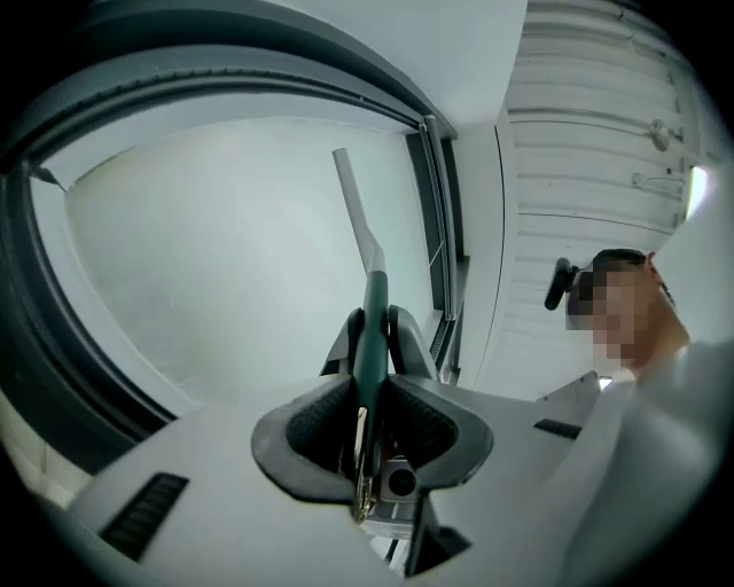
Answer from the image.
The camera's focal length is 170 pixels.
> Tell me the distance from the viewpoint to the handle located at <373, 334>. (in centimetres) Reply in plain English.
Along the camera's viewing axis, the handle located at <373, 334> is 11.2 cm out.
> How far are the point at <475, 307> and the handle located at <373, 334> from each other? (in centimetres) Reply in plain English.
Taking depth into account, the point at <475, 307> and the handle located at <373, 334> are 182.8 cm apart.
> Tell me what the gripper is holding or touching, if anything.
It is holding a long, thin object with a dark green section and a light grey end.
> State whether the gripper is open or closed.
The gripper is closed around an object.
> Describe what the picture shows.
A fisheye view from a gripper shows its dark jaws around a slim green and grey object, with a pale, dark-framed panel behind it and a person with a blurred face at the right beneath a white ceiling.
